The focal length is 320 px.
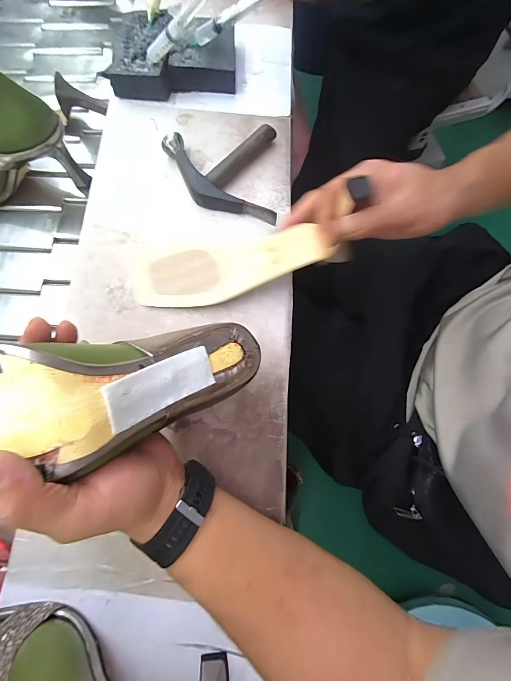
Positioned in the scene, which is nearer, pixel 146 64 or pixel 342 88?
pixel 146 64

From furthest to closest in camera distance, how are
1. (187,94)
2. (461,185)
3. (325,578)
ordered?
(187,94), (461,185), (325,578)

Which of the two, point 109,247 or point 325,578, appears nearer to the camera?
point 325,578

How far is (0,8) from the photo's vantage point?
1.825 ft

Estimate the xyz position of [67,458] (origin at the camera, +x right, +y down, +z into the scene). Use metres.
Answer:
(-0.100, 0.062, 0.168)

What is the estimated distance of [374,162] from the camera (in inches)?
11.04

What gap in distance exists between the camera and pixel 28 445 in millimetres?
165

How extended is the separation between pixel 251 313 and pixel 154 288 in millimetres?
112

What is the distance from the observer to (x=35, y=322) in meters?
0.202

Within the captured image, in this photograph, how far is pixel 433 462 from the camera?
0.342 meters

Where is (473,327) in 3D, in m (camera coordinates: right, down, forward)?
(0.231, -0.015, 0.347)

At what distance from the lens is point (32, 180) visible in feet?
1.547

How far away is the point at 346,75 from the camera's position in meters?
0.590

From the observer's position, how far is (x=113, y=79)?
39.0cm

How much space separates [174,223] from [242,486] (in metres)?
0.297

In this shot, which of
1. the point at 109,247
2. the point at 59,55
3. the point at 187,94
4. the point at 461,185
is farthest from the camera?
the point at 59,55

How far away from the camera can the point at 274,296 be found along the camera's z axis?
1.167 ft

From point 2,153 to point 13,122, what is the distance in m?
0.045

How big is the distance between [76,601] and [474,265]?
1.963 ft

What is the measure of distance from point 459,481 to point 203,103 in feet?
1.714

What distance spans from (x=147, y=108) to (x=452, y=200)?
0.400 metres

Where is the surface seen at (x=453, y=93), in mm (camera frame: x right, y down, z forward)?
(425, -534, 672)

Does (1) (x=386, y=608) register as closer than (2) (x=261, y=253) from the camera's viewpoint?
Yes
